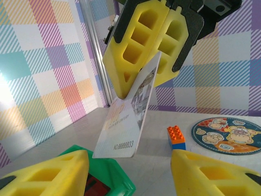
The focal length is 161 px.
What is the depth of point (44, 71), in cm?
63.5
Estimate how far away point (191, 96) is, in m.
0.66
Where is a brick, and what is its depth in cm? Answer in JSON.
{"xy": [176, 136], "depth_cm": 39.2}
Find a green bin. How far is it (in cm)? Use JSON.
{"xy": [118, 179], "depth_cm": 31.1}
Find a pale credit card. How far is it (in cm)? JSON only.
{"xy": [129, 123], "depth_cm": 7.7}
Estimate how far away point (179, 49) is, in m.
0.10
